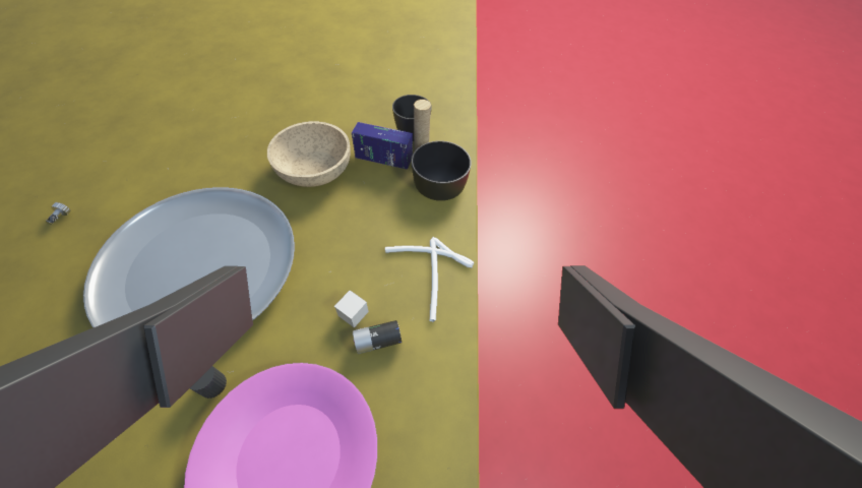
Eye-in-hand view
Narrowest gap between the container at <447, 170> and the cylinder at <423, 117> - 0.02 metres
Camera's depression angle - 55°
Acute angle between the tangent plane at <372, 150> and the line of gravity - 0°
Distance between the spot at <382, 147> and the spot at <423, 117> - 0.07 metres
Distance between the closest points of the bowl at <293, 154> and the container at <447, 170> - 0.09 metres
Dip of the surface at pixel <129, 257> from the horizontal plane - 14°
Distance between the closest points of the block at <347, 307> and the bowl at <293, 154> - 0.18 metres
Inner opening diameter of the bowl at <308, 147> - 0.11 metres
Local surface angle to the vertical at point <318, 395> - 64°
